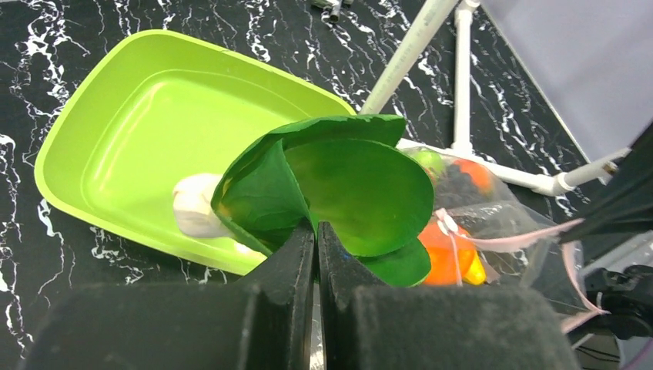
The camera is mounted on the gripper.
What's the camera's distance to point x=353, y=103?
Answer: Point x=353, y=103 sits about 58.2 centimeters away.
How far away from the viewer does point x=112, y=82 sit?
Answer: That's 44.1 centimeters.
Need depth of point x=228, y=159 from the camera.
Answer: 49.2 centimeters from the camera.
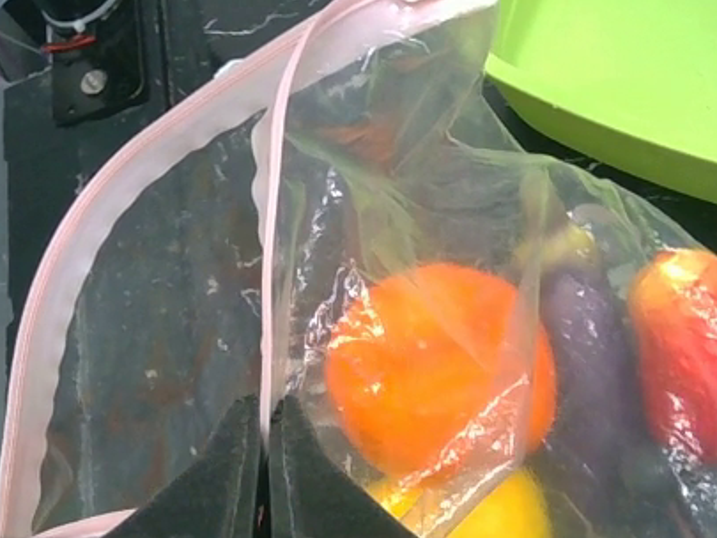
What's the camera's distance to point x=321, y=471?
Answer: Point x=321, y=471 sits about 10.1 centimeters away.
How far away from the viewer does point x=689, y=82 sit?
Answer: That's 40.0 centimeters.
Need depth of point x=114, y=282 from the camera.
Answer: 44.2 centimeters from the camera.
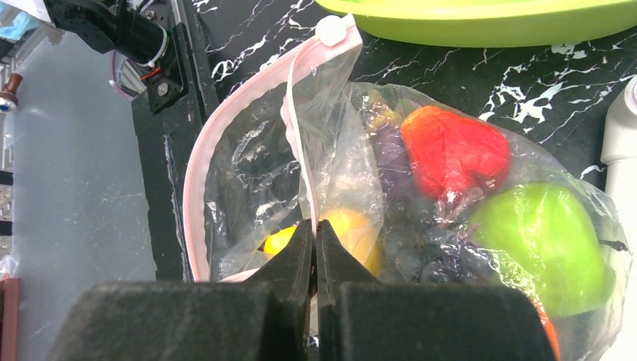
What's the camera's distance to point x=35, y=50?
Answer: Point x=35, y=50 sits about 72.0 centimeters away.
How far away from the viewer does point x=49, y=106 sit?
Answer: That's 63.7 centimeters.
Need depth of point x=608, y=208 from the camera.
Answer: 18.9 centimeters from the camera.
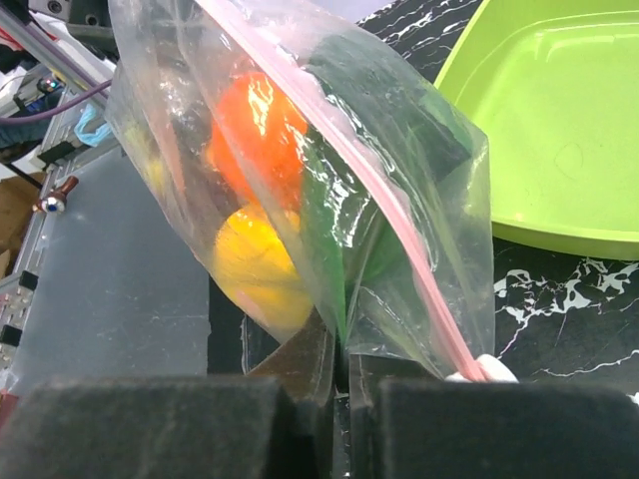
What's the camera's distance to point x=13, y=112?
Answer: Point x=13, y=112 sits about 126.7 centimeters away.
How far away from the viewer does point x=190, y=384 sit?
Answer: That's 3.4 centimeters.
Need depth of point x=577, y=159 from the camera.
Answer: 42.9 centimeters from the camera.
